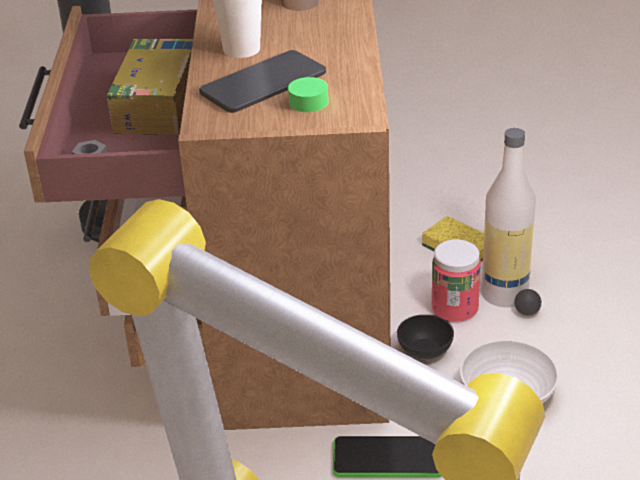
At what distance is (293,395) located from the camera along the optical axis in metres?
1.694

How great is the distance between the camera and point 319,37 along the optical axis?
5.420 feet

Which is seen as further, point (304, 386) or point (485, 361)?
point (485, 361)

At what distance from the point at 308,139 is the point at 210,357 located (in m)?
0.371

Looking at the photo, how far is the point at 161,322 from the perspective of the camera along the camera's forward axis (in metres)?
1.251

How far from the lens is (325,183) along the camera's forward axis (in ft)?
4.874

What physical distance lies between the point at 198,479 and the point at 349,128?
44.9 cm

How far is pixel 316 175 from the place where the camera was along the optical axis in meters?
1.478

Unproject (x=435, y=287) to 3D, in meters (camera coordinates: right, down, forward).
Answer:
(0.180, 0.074, 1.881)

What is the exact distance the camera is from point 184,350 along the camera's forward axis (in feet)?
4.192

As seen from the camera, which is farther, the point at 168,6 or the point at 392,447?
the point at 168,6

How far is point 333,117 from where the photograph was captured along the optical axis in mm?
1477

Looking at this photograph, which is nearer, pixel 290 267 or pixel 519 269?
pixel 290 267

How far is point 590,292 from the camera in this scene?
1.949m

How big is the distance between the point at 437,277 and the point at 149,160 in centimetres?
56.5

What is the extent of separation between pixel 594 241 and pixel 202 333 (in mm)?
758

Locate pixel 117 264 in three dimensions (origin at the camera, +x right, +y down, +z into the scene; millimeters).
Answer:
(-201, 24, 1201)
